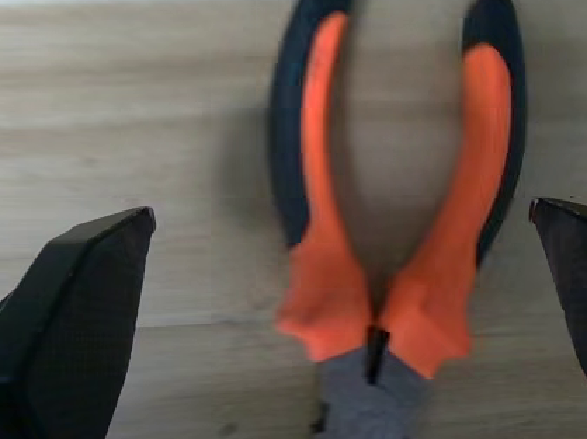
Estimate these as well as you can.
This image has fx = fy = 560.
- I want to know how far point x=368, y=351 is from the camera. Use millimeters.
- approx. 127 millimeters
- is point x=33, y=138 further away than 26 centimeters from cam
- no
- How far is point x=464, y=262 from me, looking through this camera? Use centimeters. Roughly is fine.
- approx. 12 centimeters
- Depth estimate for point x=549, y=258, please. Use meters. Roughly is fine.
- approx. 0.10 meters
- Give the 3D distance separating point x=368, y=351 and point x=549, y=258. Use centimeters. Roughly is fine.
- approx. 5 centimeters
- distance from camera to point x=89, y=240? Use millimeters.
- approx. 79 millimeters
